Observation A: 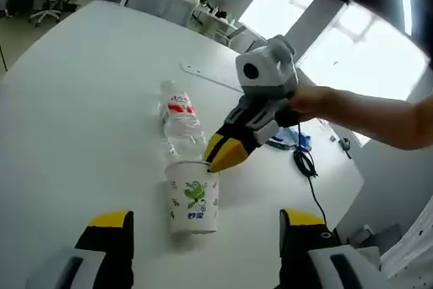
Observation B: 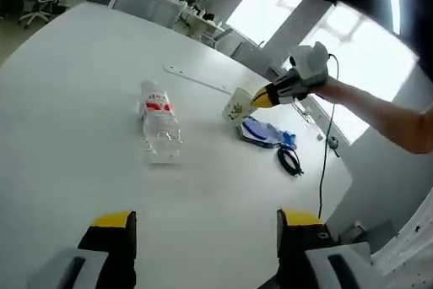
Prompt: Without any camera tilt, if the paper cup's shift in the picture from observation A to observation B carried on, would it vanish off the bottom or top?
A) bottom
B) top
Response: B) top

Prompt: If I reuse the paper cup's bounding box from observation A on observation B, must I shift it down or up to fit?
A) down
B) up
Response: B) up

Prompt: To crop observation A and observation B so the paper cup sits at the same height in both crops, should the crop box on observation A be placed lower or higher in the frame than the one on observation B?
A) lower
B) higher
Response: A) lower

